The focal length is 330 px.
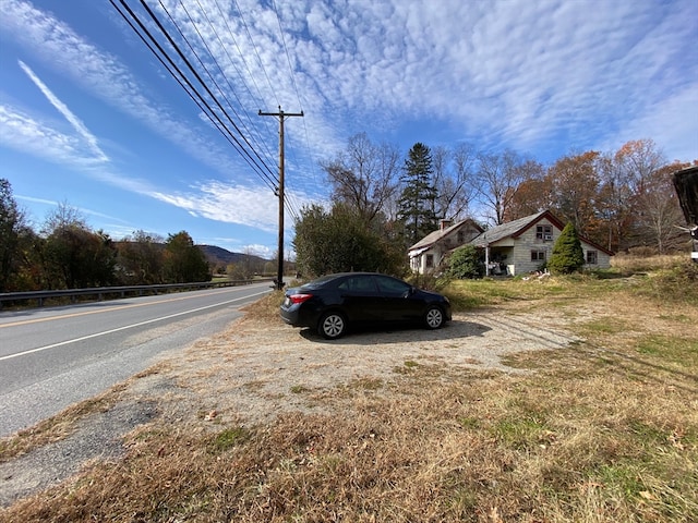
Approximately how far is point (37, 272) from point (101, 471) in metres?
28.6

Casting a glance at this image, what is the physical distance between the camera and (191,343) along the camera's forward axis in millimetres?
7066

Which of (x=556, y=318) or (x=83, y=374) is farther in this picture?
(x=556, y=318)

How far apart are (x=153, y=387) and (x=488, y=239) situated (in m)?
30.9

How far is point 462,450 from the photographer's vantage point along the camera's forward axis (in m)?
2.62

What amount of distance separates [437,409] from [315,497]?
1726mm

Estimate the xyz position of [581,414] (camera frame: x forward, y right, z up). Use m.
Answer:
(3.26, 2.32, -1.53)

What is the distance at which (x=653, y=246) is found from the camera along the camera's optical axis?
1455 inches

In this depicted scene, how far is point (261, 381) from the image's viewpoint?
4.38 meters

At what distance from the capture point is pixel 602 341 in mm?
6629

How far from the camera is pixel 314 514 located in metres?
1.99

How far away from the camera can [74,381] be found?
4.67 m

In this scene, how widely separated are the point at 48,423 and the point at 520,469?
4.39 metres

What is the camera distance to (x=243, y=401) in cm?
374

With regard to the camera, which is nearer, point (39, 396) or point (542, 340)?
point (39, 396)

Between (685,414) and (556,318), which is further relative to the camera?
(556,318)

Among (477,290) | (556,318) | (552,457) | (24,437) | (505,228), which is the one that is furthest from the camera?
(505,228)

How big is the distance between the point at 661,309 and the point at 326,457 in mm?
12600

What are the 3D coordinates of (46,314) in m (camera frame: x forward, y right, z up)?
(12.05, -11.16, -1.95)

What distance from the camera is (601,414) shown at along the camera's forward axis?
3.24m

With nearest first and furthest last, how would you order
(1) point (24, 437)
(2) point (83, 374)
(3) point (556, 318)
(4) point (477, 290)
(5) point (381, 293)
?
(1) point (24, 437), (2) point (83, 374), (5) point (381, 293), (3) point (556, 318), (4) point (477, 290)

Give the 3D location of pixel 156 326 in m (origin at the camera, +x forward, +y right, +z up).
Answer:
(9.38, -5.52, -1.86)

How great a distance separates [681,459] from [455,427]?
5.34ft
